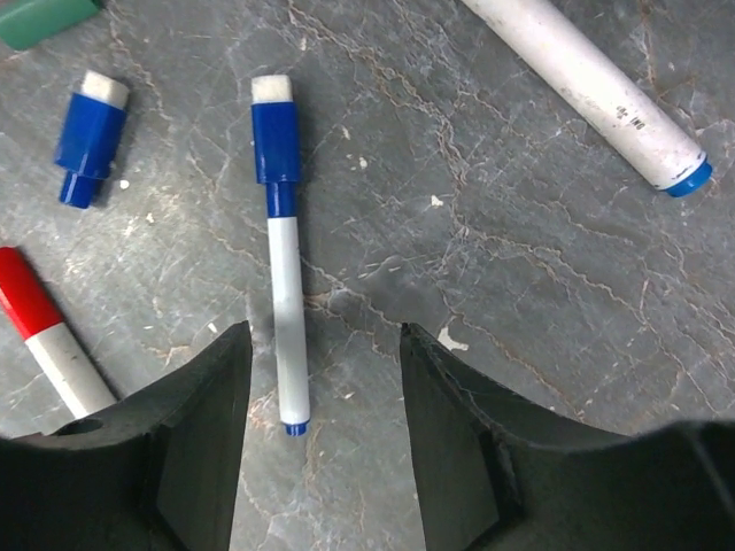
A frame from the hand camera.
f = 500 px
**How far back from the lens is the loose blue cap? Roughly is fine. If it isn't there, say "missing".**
approx. 14 centimetres

